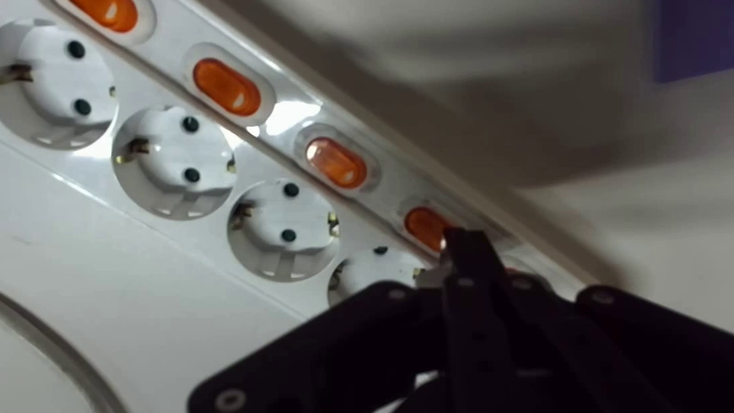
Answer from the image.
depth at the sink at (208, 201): Sink not visible
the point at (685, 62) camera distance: 19.0 cm
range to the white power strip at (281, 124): 16.1 cm
